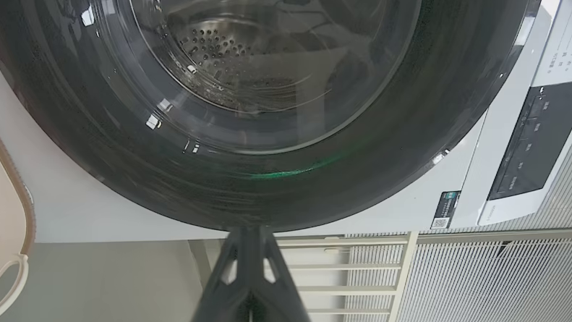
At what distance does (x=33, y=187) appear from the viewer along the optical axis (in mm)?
430

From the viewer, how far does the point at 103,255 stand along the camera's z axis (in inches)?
34.54

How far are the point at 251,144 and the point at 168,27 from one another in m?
0.161

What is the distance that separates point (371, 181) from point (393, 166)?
2.9 cm

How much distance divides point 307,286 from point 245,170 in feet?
4.842

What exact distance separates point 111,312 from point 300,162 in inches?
32.43

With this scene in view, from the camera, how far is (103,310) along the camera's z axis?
0.869 meters

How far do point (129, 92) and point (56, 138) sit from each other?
97mm

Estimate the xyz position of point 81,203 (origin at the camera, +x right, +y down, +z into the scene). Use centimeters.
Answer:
(-27.1, 5.5, 43.5)

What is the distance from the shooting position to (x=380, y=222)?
46.6 cm

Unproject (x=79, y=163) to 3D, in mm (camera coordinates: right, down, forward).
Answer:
(-236, 1, 381)

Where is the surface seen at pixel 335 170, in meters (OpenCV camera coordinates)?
(0.058, 0.012, 0.429)

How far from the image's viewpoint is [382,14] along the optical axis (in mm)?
373

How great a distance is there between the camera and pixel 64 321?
0.703 meters

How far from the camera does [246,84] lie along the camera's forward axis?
42.7cm

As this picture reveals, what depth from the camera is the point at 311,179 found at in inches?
17.23

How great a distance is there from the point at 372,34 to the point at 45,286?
74.6 cm

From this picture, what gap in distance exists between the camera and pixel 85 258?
2.619ft
